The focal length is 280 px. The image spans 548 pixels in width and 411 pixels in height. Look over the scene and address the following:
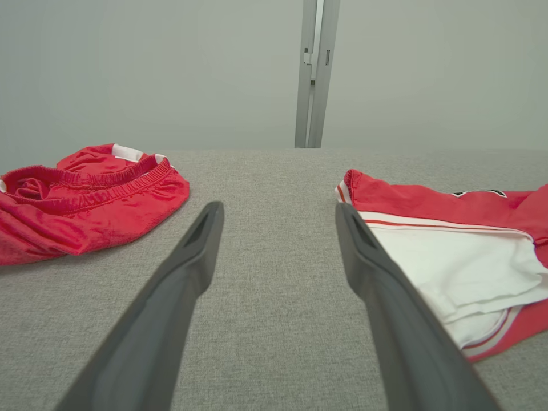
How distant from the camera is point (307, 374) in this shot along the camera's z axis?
187 millimetres

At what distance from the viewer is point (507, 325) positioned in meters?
0.202

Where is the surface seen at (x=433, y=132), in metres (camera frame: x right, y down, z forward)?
(0.474, -0.218, 0.819)

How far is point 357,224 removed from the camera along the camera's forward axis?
3.80 inches

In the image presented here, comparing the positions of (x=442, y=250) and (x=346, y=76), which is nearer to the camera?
(x=442, y=250)

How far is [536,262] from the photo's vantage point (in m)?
0.223

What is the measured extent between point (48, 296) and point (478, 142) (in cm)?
106.9

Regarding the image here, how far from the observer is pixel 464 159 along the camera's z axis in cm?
46.6

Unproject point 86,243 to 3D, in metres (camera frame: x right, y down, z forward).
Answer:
(-0.165, 0.034, 0.242)

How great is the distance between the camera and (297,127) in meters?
0.783

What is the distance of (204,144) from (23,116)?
1.574 ft

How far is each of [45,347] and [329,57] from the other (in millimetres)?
741

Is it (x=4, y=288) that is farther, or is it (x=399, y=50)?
(x=399, y=50)

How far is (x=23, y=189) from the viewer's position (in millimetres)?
289

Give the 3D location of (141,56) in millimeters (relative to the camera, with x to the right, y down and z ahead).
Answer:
(-320, -361, 649)

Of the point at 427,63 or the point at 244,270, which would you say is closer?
the point at 244,270

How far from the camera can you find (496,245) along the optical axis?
0.807 ft

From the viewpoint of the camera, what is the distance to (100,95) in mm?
689

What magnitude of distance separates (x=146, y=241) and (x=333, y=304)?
0.603ft

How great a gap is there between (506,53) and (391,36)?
0.335 m

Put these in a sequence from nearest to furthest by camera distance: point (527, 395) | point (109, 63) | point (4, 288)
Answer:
point (527, 395), point (4, 288), point (109, 63)

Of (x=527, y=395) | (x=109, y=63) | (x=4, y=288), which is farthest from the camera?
(x=109, y=63)

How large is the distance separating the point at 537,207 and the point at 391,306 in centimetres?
33.2
